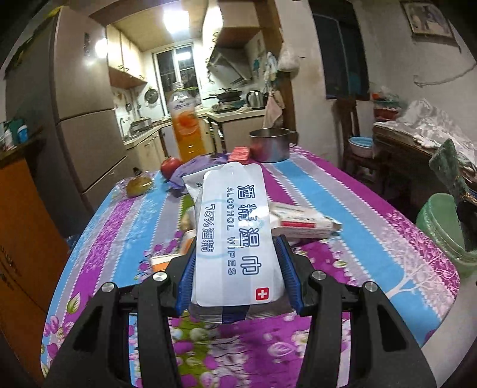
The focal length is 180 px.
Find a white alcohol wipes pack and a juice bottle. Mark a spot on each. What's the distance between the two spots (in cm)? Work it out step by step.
White alcohol wipes pack: at (237, 267), depth ≈ 9.0 cm
Juice bottle: at (181, 105), depth ≈ 45.8 cm
Offset across the image ≈ 34.1 cm
Depth offset = 45.8 - 9.0 = 36.8 cm
Straight-line distance = sqrt(offset across the image^2 + depth offset^2) = sqrt(34.1^2 + 36.8^2) = 50.2 cm
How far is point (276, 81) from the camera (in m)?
1.284
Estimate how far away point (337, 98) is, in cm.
130.4
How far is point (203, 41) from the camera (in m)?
2.275
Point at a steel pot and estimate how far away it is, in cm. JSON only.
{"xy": [269, 143], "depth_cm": 54.8}
